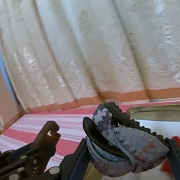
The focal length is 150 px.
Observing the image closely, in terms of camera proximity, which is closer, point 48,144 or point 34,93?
point 48,144

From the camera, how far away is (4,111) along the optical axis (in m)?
0.66

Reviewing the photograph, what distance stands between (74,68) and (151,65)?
22.7cm

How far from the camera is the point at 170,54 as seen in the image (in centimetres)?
30.8

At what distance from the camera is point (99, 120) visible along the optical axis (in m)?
0.11

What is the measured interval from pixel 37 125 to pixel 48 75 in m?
0.19

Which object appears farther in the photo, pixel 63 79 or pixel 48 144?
pixel 63 79

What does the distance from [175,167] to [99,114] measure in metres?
0.07

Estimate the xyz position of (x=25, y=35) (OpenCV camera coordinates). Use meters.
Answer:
(-0.263, -0.212, 0.513)

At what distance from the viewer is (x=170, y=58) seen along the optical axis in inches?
12.30

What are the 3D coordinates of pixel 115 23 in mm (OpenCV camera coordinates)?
(55, -168, 342)

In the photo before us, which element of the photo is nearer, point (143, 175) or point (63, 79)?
point (143, 175)

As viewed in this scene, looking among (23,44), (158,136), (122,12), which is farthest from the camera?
(23,44)

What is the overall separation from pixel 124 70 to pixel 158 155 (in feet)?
1.04

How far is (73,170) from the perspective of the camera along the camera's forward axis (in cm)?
7.9

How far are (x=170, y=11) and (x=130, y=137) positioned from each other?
0.30 metres

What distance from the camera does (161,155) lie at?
0.283 ft

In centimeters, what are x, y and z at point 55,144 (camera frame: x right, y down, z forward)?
(-4.7, 6.7, 17.8)

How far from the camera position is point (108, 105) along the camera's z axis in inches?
5.12

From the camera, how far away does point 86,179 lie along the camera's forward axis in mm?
168

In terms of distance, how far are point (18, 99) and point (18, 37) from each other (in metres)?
0.35

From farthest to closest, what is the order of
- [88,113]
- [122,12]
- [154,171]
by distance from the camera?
1. [88,113]
2. [122,12]
3. [154,171]

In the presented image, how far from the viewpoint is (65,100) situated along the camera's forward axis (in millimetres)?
545
